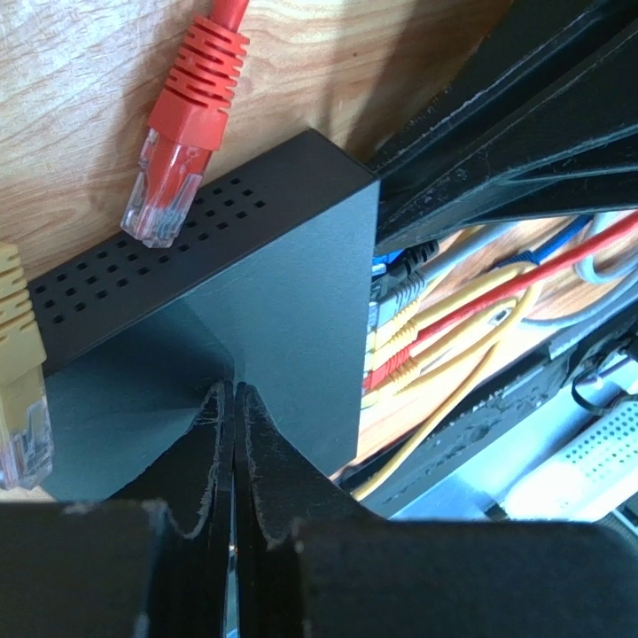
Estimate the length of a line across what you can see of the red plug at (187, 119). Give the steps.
Physical span ≈ 1.4 cm
Edge pixels: (152, 109), (224, 131)
Apparent span = √((224 - 152)² + (131 - 109)²) = 75 px
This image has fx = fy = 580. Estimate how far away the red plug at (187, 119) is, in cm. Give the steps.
Depth = focal length × physical span / apparent span = 580 × 1.4 / 75 = 10.8 cm
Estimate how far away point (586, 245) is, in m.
0.27
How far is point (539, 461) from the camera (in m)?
0.85
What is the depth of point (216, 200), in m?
0.13
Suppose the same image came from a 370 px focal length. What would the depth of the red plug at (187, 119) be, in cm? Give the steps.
Depth = focal length × physical span / apparent span = 370 × 1.4 / 75 = 6.9 cm
